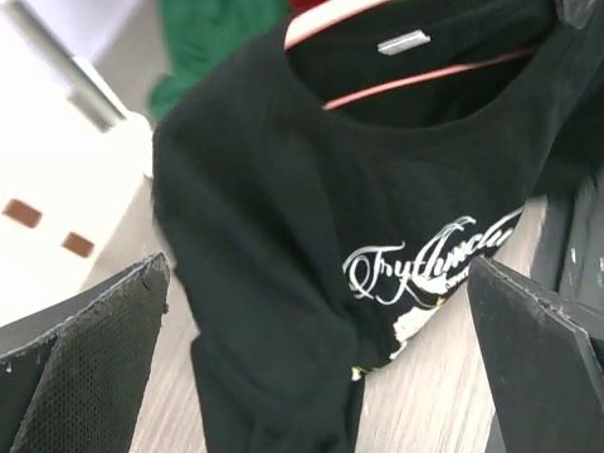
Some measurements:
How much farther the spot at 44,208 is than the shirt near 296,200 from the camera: 206mm.
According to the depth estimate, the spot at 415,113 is 322mm from the camera.
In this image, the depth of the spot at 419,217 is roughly 376mm.
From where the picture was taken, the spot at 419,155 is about 331mm away.
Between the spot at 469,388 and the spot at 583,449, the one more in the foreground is the spot at 583,449.
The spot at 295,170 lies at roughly 335mm from the camera.
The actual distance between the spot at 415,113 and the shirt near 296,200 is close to 103mm.
